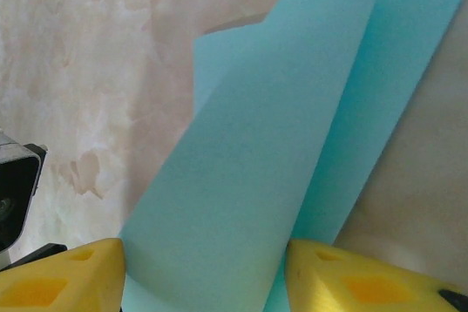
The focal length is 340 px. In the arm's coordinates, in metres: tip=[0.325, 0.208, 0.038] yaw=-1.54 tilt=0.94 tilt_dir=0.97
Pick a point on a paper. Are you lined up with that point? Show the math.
Paper: at (206, 235)
Going straight down, the gripper lands at: (205, 256)
Offset right in the image ≈ 0.005 m
Offset up in the image ≈ 0.007 m
Image right, in the arm's axes = (cos(yaw), sin(yaw)) = (cos(-1.54), sin(-1.54)) = (0.031, -1.000)
Image up, in the arm's axes = (-sin(yaw), cos(yaw)) = (1.000, 0.031)
Move = offset right × image right + offset up × image up = 0.005 × (0.031, -1.000) + 0.007 × (1.000, 0.031) = (0.007, -0.005) m
Goal = tip + move = (0.325, 0.208) + (0.007, -0.005) = (0.332, 0.203) m
Length of the move = √(0.007² + (-0.005)²) = 0.009 m
Lined up (within 0.02 m)? 0.009 < 0.02, so yes
